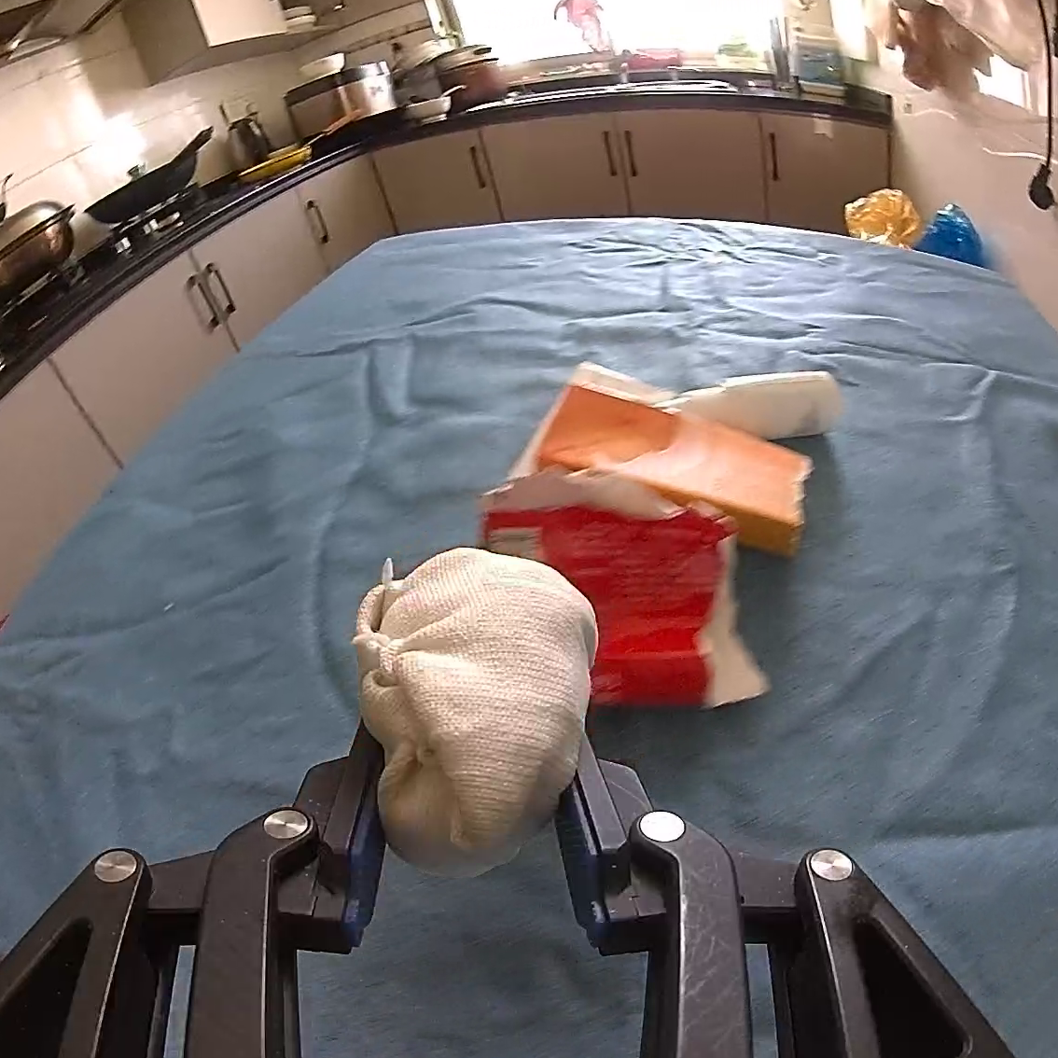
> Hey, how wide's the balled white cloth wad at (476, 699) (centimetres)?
About 3.9 centimetres.
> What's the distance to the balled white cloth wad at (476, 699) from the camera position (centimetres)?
About 8.5 centimetres.
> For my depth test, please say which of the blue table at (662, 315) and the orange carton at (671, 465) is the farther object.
The blue table.
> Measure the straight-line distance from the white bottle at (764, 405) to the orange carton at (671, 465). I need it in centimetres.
About 7.3 centimetres.
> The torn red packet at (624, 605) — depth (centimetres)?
About 18.8 centimetres.
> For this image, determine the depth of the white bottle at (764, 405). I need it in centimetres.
About 22.0 centimetres.
